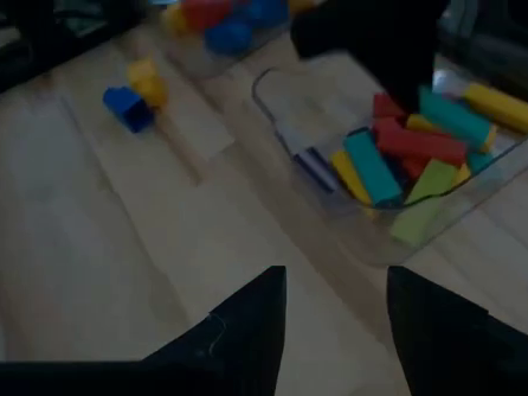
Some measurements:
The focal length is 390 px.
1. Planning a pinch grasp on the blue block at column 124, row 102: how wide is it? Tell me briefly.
Maybe 0.034 m.
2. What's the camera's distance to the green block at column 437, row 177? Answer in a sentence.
The camera is 0.322 m from the green block at column 437, row 177.
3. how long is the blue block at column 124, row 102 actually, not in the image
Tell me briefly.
Somewhere around 0.059 m.
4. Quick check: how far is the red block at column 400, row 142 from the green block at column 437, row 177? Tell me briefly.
Just about 0.047 m.
